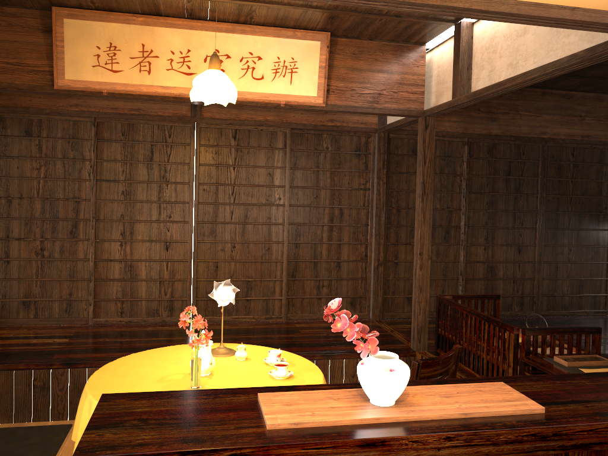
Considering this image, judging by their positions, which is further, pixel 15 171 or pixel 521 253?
pixel 521 253

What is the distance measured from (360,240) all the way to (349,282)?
47cm

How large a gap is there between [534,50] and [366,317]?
3.35 metres

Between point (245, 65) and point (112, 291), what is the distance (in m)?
2.59

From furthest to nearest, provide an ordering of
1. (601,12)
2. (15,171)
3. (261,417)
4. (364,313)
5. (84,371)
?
(364,313)
(15,171)
(84,371)
(601,12)
(261,417)

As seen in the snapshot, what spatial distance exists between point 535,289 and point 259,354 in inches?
155

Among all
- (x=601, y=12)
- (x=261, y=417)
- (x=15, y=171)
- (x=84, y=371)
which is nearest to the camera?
(x=261, y=417)

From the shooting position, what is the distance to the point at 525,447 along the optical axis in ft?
5.74

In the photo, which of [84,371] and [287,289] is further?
[287,289]

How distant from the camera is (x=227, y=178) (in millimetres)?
5308

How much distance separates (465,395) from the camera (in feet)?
6.47

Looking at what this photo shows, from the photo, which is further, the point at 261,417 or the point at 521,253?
the point at 521,253

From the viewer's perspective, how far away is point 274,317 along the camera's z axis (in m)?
5.43

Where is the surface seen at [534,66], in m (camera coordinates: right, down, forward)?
(1.38, -0.88, 3.15)

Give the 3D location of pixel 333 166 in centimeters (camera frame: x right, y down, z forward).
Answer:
(32, -49, 557)

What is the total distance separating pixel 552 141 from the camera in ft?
19.7

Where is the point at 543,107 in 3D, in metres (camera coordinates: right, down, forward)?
(2.72, -1.20, 5.97)

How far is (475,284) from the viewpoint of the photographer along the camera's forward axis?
5890 millimetres

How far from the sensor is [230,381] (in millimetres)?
2904

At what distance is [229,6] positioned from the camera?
3.68 m

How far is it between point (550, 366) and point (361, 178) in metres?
2.98

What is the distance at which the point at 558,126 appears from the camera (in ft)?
19.7

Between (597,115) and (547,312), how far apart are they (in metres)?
2.35
